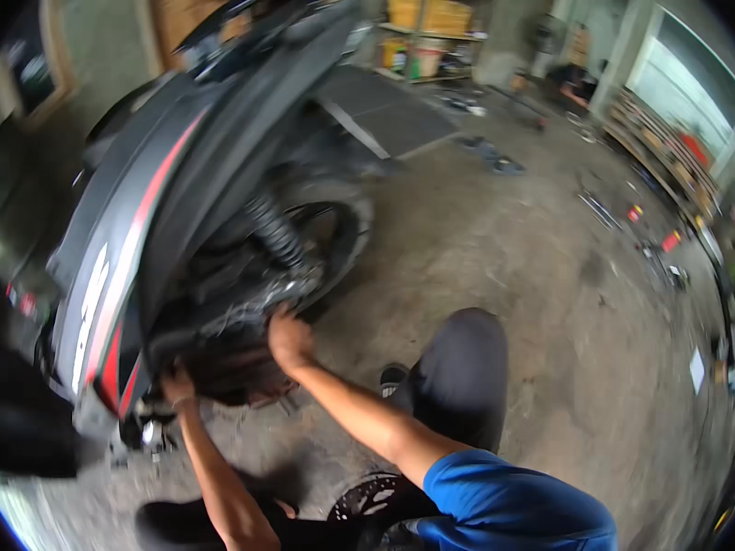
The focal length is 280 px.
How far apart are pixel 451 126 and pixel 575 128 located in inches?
66.00

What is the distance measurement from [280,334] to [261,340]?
0.304 feet

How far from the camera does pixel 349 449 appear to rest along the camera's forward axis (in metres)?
0.681

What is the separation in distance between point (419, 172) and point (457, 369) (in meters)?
0.931

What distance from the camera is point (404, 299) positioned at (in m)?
0.912

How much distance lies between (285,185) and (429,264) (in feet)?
2.160

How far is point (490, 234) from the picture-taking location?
1.069m

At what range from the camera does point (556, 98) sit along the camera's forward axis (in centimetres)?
224.6

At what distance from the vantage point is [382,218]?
3.332 ft

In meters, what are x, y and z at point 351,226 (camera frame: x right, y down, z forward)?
(-0.040, -0.124, 0.706)

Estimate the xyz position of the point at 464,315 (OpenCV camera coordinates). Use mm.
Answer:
(147, 60, 409)

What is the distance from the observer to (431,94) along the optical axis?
1.605 m

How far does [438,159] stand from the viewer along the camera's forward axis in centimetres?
118.4

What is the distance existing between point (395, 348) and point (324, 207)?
47.2 cm

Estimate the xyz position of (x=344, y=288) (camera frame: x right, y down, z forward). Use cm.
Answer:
(-7.5, 4.1, 92.6)

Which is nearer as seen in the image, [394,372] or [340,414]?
[340,414]

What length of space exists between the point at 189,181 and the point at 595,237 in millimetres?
1679

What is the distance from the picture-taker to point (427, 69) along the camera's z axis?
1.645 meters

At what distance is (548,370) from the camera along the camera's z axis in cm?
77.2
